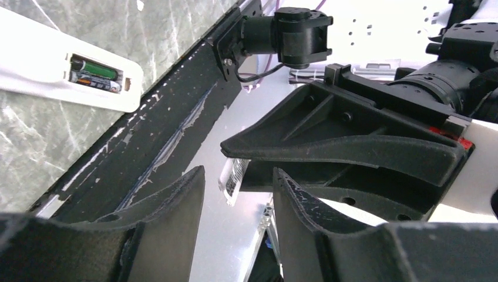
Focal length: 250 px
### Is the battery near <81, 79> sitting left or right of the fingertips?
left

### How far in front of the tool tip does the battery near <81, 79> sit along the approach axis, ignoring sideways offset?
around 8.0 cm

